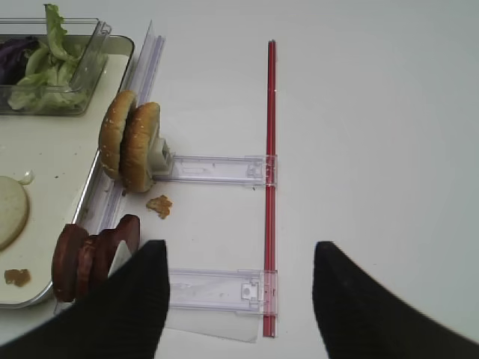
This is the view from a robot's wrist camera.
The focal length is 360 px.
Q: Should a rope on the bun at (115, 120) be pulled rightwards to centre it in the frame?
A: Yes
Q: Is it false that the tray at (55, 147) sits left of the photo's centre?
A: No
